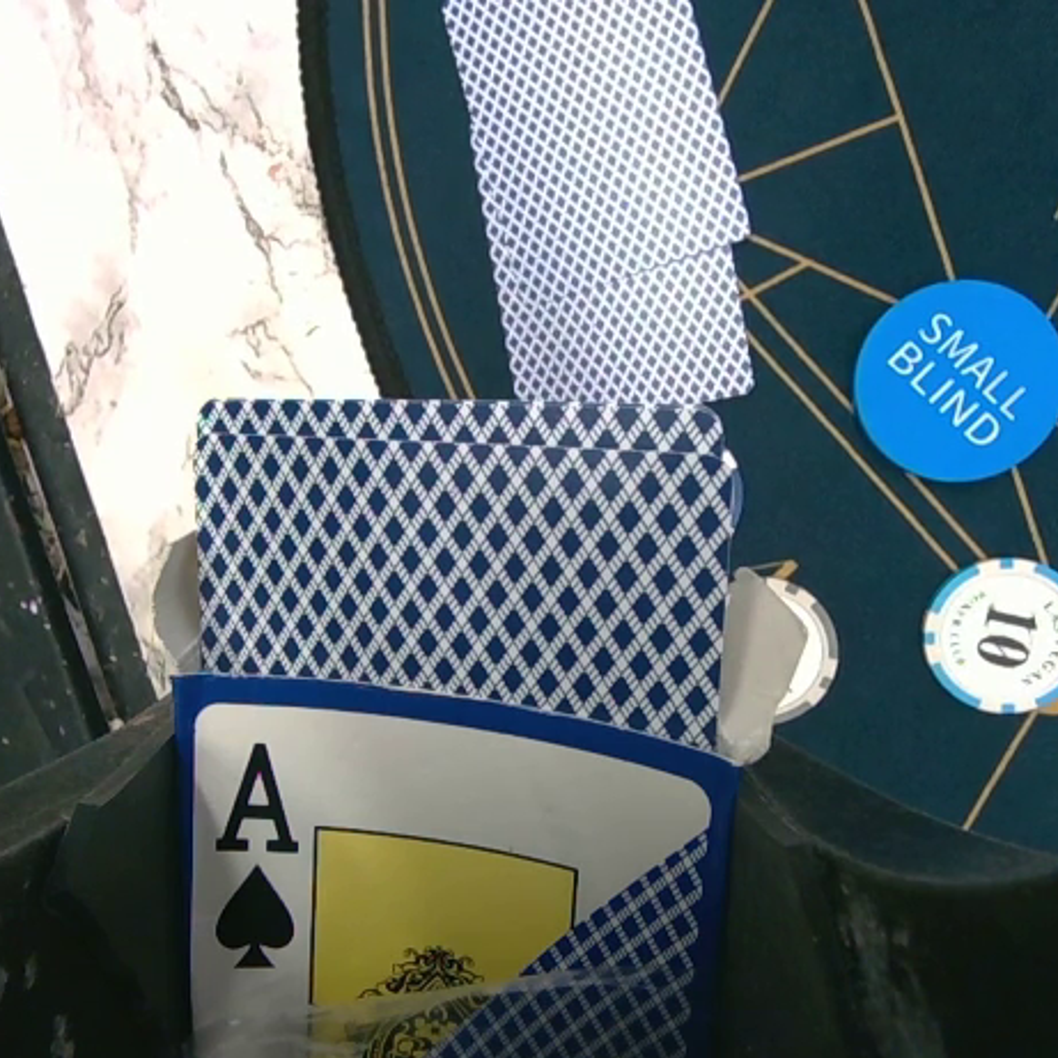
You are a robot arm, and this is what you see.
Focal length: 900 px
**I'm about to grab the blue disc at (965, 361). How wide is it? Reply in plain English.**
To fit around the blue disc at (965, 361), the fingers should spread 0.051 meters.

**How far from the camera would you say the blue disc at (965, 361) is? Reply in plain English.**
From where the picture was taken, the blue disc at (965, 361) is about 0.225 meters away.

